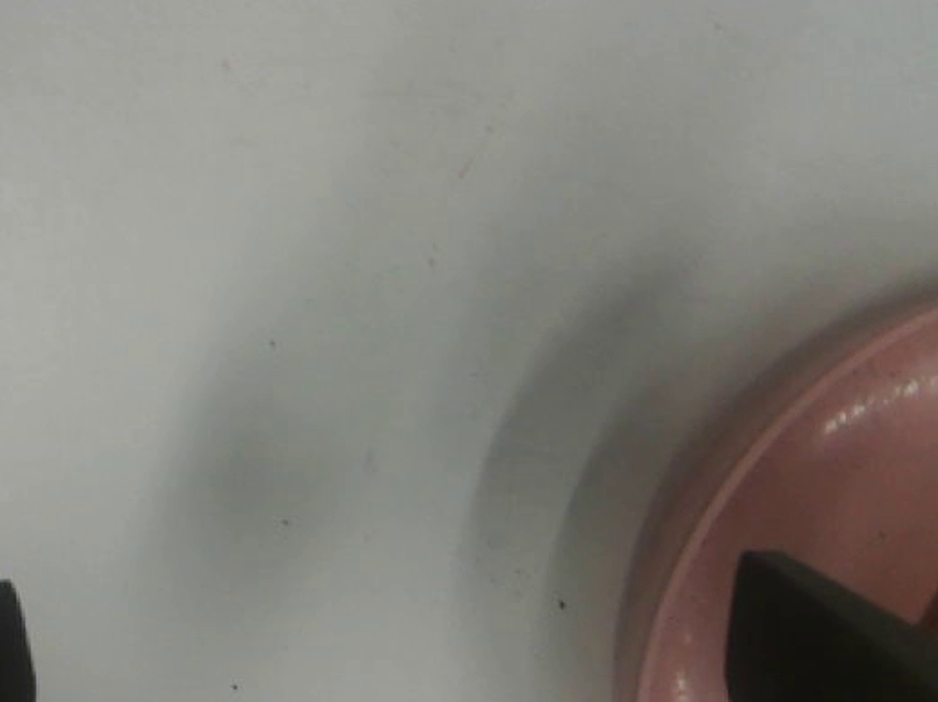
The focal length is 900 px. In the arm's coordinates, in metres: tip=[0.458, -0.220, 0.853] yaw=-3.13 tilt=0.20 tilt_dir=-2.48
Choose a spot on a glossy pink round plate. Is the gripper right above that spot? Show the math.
Glossy pink round plate: at (821, 469)
Where the gripper would land: (287, 432)
Gap right in the image ≈ 0.133 m
Gap up in the image ≈ -0.013 m
Image right, in the arm's axes = (cos(yaw), sin(yaw)) = (cos(-3.13), sin(-3.13)) = (-1.000, -0.012)
Image up, in the arm's axes = (-sin(yaw), cos(yaw)) = (0.012, -1.000)
Move = gap right × image right + gap up × image up = 0.133 × (-1.000, -0.012) + (-0.013) × (0.012, -1.000) = (-0.133, 0.011) m
Goal = tip + move = (0.458, -0.220) + (-0.133, 0.011) = (0.325, -0.209) m
Length of the move = √((-0.133)² + 0.011²) = 0.133 m
Lined up (within 0.02 m)? 0.133 ≥ 0.02, so no
